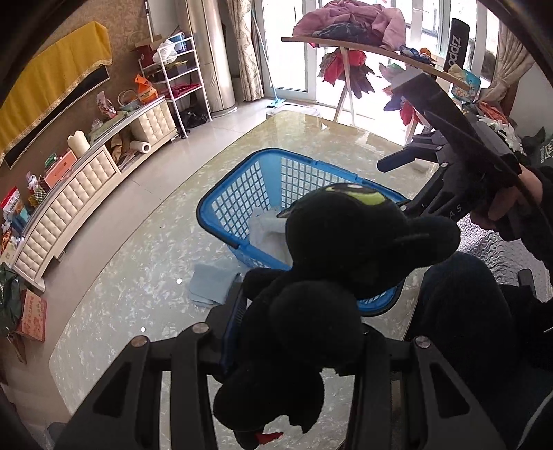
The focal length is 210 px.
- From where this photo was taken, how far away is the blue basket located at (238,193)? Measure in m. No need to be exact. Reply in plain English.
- The distance from the camera to the blue basket located at (238,193) is 0.32 m.
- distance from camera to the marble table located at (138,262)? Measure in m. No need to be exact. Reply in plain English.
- The depth of the marble table located at (138,262) is 0.37 m.
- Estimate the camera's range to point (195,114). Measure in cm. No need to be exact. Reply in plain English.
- Seen from the camera, point (195,114) lies at a depth of 154 cm.
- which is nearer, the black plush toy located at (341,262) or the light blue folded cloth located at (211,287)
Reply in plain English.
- From the camera's viewpoint, the closer of the black plush toy located at (341,262) and the light blue folded cloth located at (211,287) is the black plush toy.
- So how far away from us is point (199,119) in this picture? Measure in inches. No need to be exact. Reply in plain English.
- The camera is separated from point (199,119) by 62 in.
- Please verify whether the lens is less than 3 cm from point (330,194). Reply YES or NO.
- NO
